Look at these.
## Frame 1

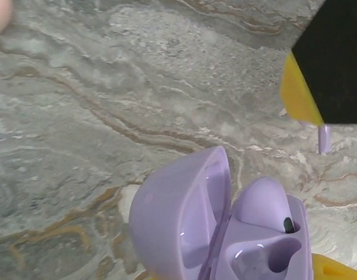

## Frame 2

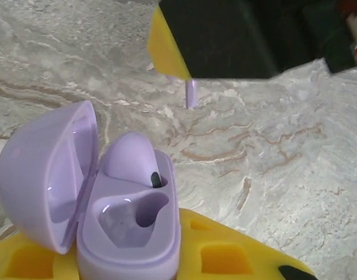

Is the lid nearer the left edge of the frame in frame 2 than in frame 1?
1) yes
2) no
1

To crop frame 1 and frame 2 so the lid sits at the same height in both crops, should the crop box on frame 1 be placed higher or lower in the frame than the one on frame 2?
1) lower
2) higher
1

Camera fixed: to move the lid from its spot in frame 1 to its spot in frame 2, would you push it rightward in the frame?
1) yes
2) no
2

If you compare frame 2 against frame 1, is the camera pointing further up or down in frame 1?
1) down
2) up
2

